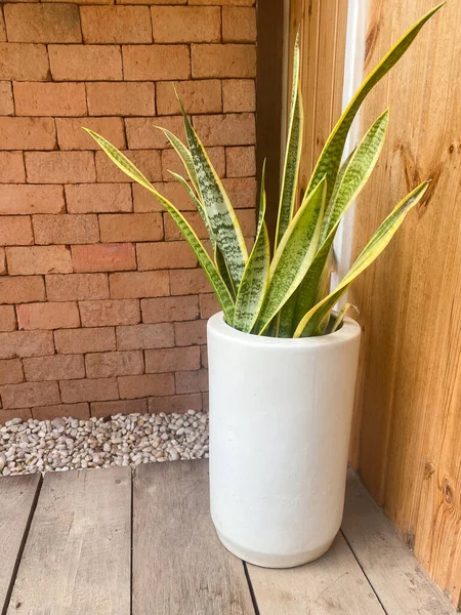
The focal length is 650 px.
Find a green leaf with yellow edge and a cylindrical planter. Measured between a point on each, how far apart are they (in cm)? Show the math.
Green leaf with yellow edge: at (291, 153), depth ≈ 139.0 cm
Cylindrical planter: at (280, 440), depth ≈ 133.8 cm
Gap in the image plane ≈ 60.5 cm
Depth gap = 139.0 - 133.8 = 5.2 cm
Distance = sqrt(gap in the image plane^2 + depth gap^2) = sqrt(60.5^2 + 5.2^2) = 60.7 cm
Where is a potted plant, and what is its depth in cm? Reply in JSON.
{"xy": [284, 333], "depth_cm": 138.0}
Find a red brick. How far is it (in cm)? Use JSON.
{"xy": [49, 98], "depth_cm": 182.4}
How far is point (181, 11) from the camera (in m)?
1.804
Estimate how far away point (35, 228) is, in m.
1.918
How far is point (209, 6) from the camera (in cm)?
180.9
